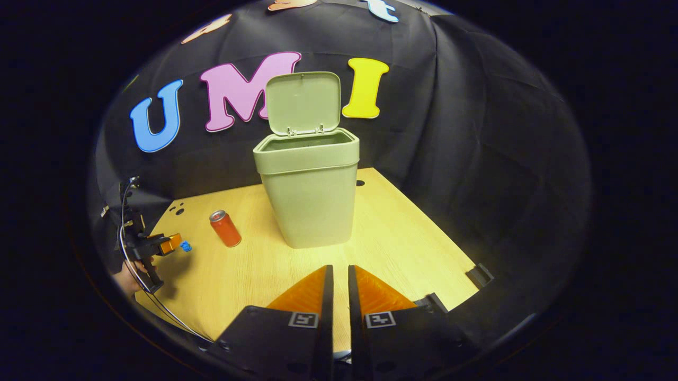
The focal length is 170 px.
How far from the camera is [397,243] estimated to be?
0.40m

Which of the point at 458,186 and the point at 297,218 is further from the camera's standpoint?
the point at 458,186

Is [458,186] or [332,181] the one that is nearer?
[332,181]

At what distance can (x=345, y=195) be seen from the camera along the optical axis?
335 mm

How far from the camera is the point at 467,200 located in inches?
22.93

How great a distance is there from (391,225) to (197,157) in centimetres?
77.5

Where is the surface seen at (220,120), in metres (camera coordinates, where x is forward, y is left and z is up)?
(0.438, 0.425, 0.300)

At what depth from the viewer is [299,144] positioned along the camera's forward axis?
0.44 m

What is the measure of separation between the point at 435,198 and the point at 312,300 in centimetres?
83.0

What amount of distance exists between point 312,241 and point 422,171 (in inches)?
26.57

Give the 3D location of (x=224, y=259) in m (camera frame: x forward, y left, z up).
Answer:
(0.356, 0.316, -0.198)

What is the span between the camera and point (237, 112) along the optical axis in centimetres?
44.6

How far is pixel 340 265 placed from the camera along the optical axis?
356 mm

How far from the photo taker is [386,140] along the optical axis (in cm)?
72.0

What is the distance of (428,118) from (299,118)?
0.60 meters

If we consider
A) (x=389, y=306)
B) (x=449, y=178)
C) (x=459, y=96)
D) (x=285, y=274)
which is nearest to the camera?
(x=389, y=306)

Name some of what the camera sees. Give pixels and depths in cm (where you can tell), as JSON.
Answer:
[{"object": "paper", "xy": [186, 246]}, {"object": "bin lid", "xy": [302, 102], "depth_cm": 37.5}]

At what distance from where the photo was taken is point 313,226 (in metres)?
0.36
